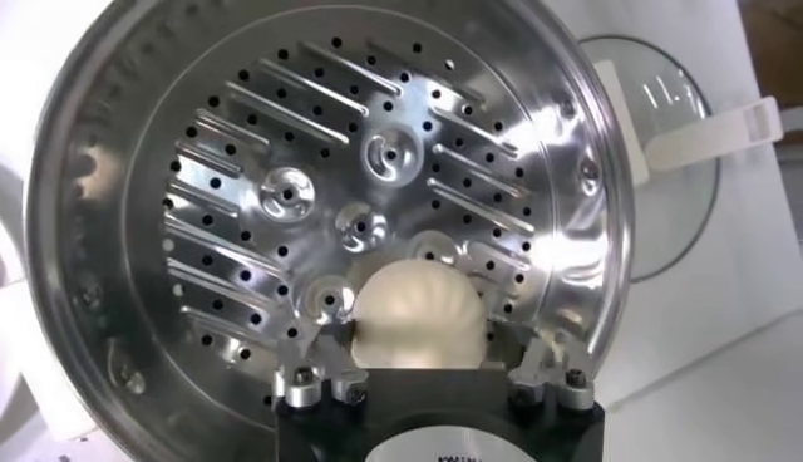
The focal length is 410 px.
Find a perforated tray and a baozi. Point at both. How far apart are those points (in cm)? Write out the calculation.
Perforated tray: at (378, 151), depth ≈ 27.2 cm
Baozi: at (418, 314), depth ≈ 22.6 cm
Offset in the image plane ≈ 10.2 cm
Depth offset = 27.2 − 22.6 = 4.6 cm
Straight-line distance = √(offset in the image plane² + depth offset²) = √(10.2² + 4.6²) = 11.2 cm
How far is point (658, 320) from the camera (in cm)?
49.9
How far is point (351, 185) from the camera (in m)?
0.269
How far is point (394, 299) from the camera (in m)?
0.228
